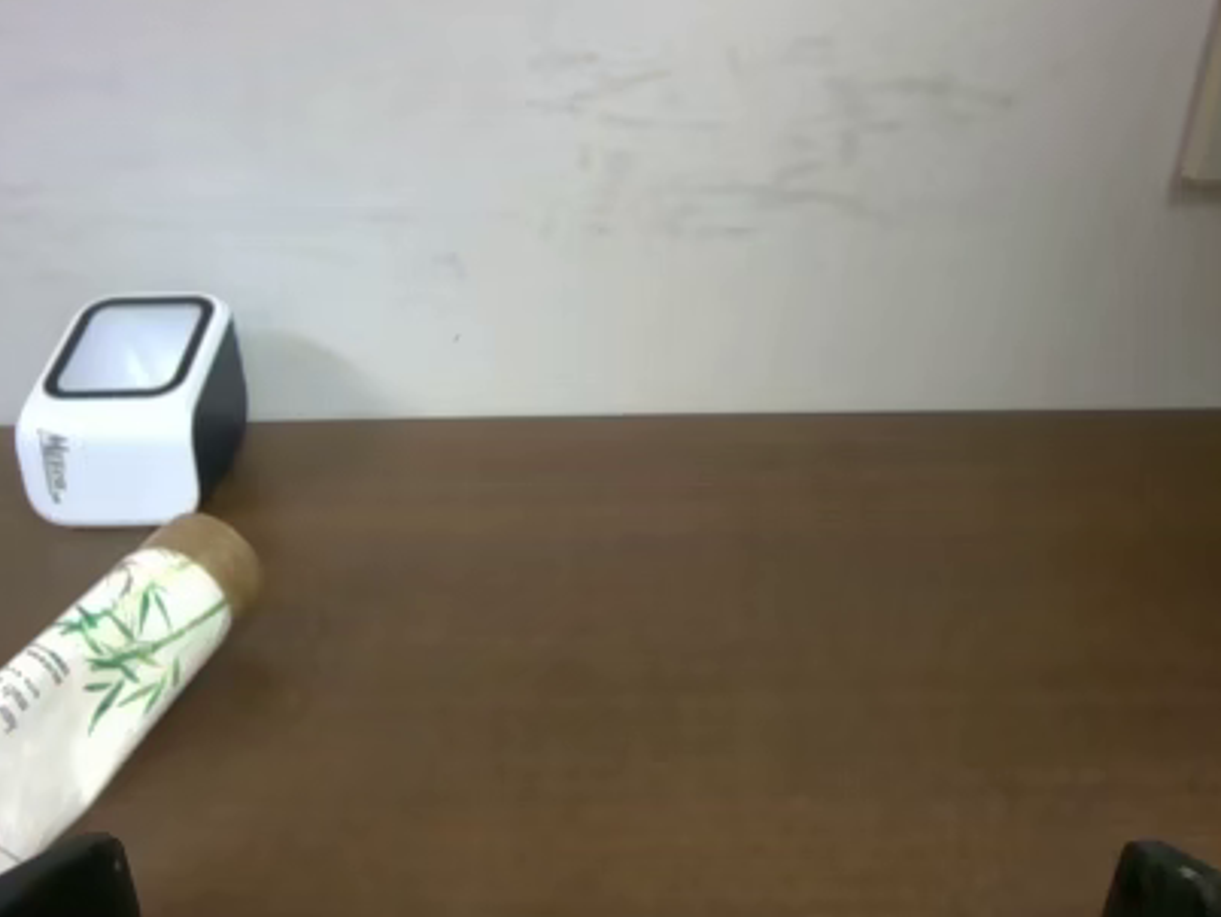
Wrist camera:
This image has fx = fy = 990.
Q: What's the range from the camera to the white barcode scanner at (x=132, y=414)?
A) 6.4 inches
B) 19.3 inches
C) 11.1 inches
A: B
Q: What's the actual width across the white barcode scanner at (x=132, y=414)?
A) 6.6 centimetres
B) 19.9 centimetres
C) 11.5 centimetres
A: C
